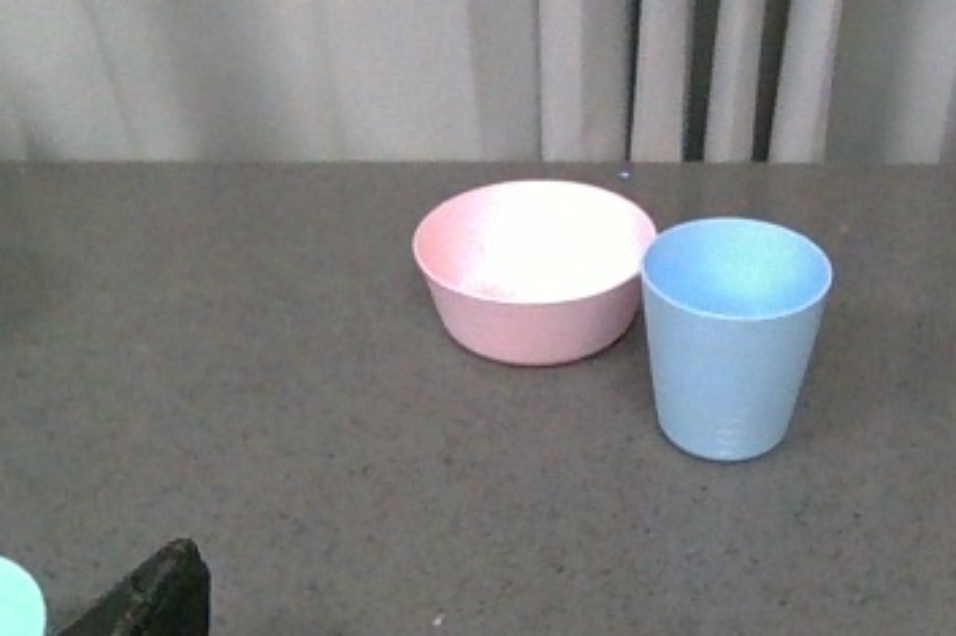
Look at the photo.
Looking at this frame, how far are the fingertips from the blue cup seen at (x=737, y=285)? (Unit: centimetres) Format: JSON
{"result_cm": 38.5}
